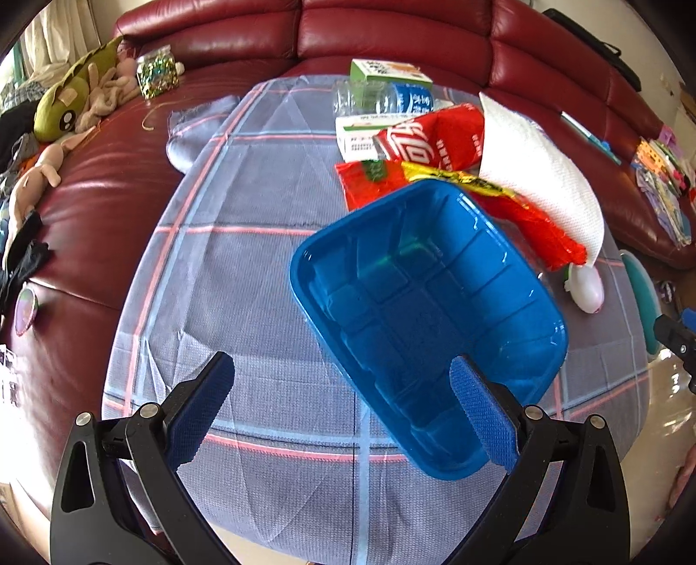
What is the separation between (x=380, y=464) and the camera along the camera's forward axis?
0.442 feet

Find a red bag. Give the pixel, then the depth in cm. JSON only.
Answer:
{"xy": [435, 139], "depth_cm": 17.4}

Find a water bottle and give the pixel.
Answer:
[383, 100]

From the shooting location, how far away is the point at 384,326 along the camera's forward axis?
172 mm

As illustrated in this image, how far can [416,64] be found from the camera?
0.660m

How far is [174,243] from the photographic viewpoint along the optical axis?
20.5 centimetres

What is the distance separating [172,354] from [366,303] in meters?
0.144

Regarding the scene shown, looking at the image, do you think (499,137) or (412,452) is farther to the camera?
(499,137)

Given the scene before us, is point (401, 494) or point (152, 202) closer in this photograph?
point (401, 494)

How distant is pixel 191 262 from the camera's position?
19.6cm

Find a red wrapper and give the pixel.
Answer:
(513, 204)

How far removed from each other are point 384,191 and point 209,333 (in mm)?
157

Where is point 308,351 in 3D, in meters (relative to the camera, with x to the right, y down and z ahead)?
(-0.020, 0.045, 0.168)

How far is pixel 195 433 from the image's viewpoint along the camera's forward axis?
0.225 feet

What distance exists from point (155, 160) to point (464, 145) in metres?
0.422

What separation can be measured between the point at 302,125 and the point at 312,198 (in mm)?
140

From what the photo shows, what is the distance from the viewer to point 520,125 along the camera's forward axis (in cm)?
16.1

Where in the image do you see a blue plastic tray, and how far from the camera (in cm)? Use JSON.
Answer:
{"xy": [426, 313], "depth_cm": 17.6}

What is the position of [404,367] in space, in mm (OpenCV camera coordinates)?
(41, 54, 161)

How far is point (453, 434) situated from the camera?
0.416 ft

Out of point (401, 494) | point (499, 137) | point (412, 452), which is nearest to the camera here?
point (412, 452)
